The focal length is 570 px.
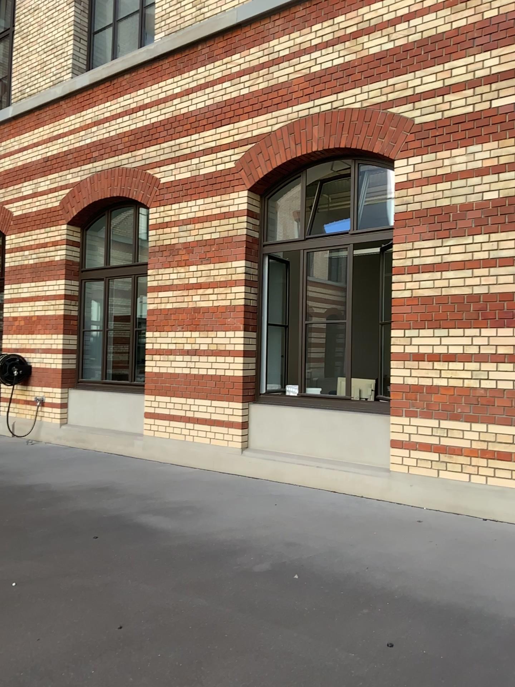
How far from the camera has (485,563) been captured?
365 centimetres

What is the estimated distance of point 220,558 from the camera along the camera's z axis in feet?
12.3

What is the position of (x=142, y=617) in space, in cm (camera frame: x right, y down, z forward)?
(-60, 142, 295)

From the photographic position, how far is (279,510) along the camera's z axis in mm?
4836

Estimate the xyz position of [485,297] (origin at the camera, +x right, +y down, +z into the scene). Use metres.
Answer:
(1.86, -0.36, 4.68)

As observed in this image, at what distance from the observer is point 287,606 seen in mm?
3080

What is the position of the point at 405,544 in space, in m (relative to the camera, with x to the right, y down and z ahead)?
(1.02, 1.42, 4.00)

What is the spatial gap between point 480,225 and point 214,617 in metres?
3.64

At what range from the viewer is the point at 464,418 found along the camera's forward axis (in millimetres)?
4824

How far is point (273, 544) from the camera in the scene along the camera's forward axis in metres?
4.02

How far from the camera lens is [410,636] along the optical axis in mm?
2781

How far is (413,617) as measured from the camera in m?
2.96

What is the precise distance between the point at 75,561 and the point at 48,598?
52cm

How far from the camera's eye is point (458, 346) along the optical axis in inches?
192
